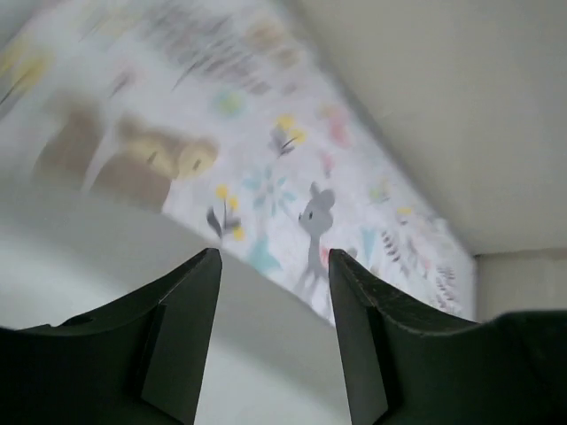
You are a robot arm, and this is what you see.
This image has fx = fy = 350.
**Question:** Checking: how far is the point at (462, 19) from my camera right now?
(1) 0.388 m
(2) 1.032 m
(3) 0.633 m
**Answer:** (1) 0.388 m

**Question:** I'm trying to figure out how much farther back the point at (460, 258) is than the point at (267, 263). Any idea?
(1) 0.065 m
(2) 0.126 m
(3) 0.244 m
(4) 0.474 m
**Answer:** (4) 0.474 m

**Question:** Quick one: depth of the point at (344, 294)?
(1) 0.115 m
(2) 0.028 m
(3) 0.014 m
(4) 0.056 m
**Answer:** (1) 0.115 m

**Question:** farther from camera: the point at (531, 305) than the point at (229, 286)?
(1) No
(2) Yes
**Answer:** (2) Yes

**Question:** How far would I have to move to get from the point at (267, 263) to the point at (229, 286) in a straight line?
(1) 0.055 m
(2) 0.090 m
(3) 0.146 m
**Answer:** (1) 0.055 m

**Question:** What's the camera's distance to the point at (156, 31)?
(1) 0.530 m
(2) 0.313 m
(3) 0.109 m
(4) 0.185 m
**Answer:** (2) 0.313 m

**Question:** Next, the distance between the point at (531, 305) and the point at (156, 31).
(1) 0.910 m
(2) 1.559 m
**Answer:** (1) 0.910 m

**Question:** What distance is there between the point at (460, 258) and the point at (462, 19)?
(1) 1.175 m
(2) 0.602 m
**Answer:** (2) 0.602 m

